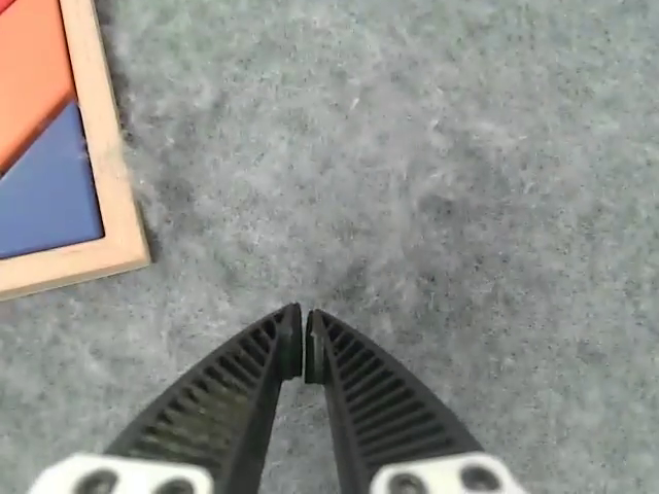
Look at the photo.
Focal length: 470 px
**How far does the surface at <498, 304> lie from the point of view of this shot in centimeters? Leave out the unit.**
16.7

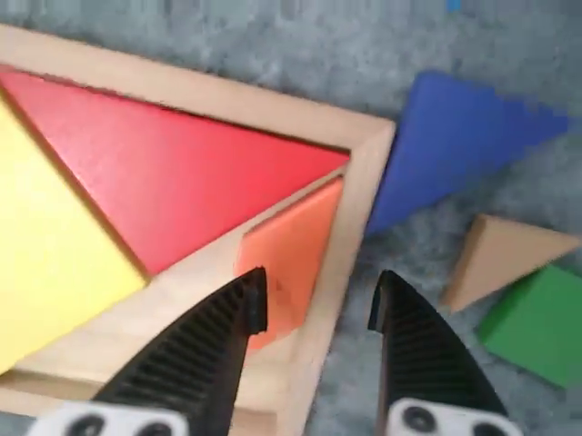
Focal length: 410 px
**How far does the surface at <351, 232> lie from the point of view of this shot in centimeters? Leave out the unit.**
12.1

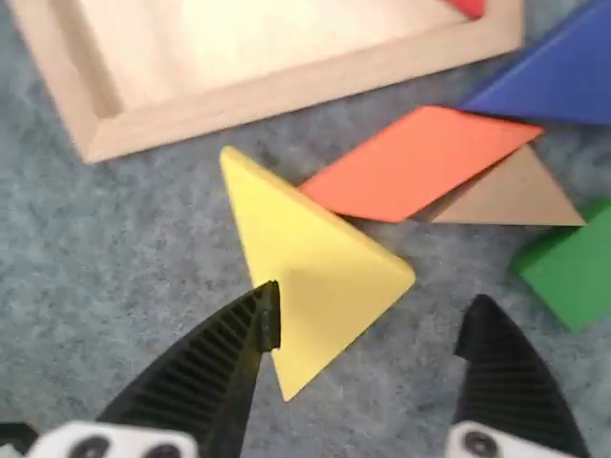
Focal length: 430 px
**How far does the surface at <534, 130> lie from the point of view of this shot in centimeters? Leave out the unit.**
12.0

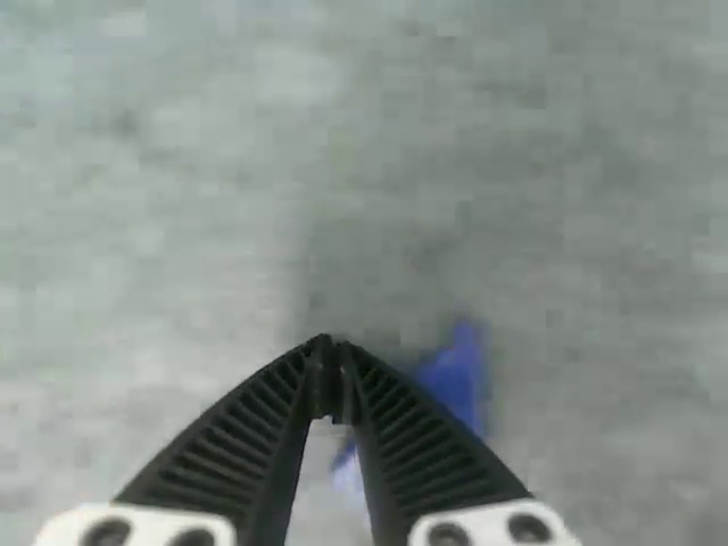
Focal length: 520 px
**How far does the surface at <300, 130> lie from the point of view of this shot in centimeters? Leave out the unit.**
11.4

